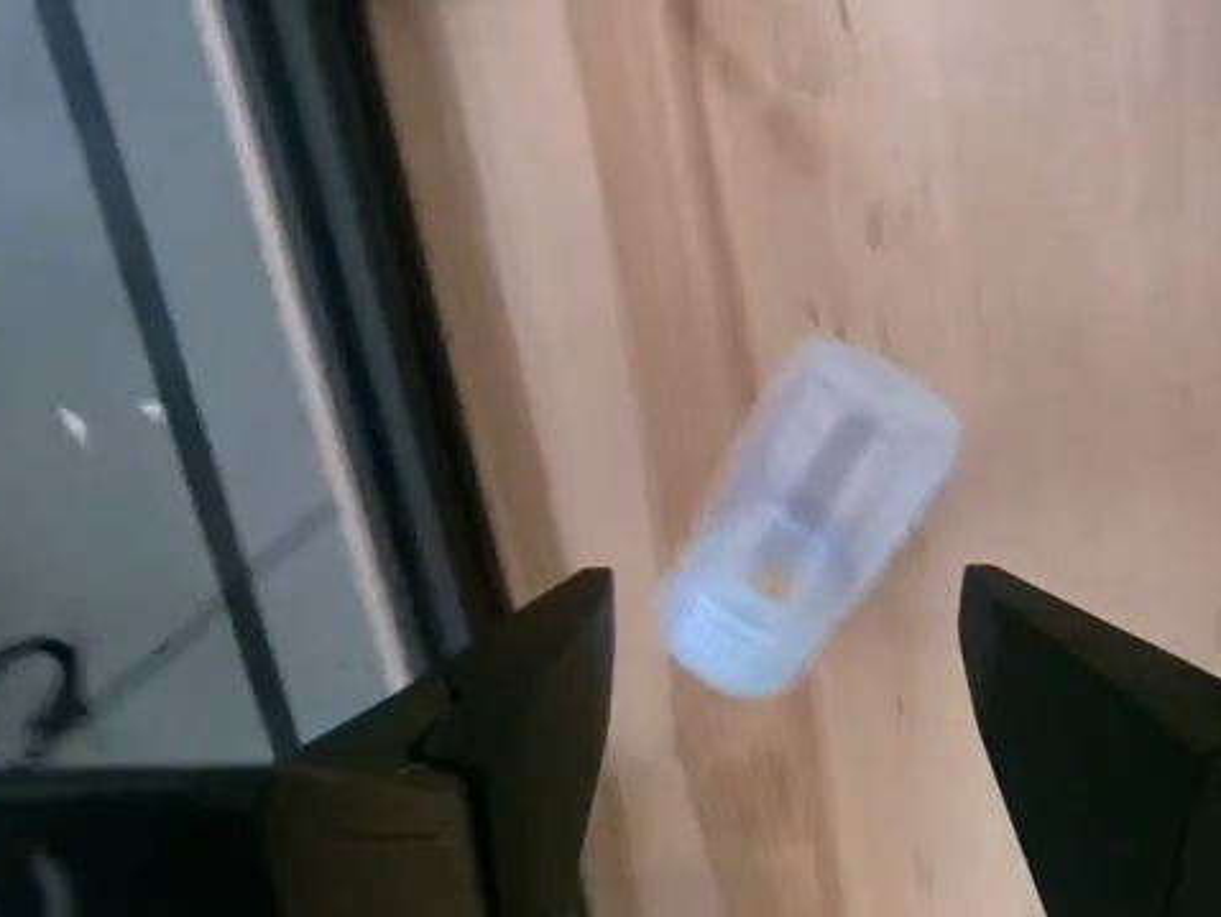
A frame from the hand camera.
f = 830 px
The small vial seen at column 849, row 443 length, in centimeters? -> Around 6.9 centimeters.
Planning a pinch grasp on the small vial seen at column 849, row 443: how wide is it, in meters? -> Around 0.037 meters.
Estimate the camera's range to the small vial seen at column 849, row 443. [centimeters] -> Around 16.5 centimeters.
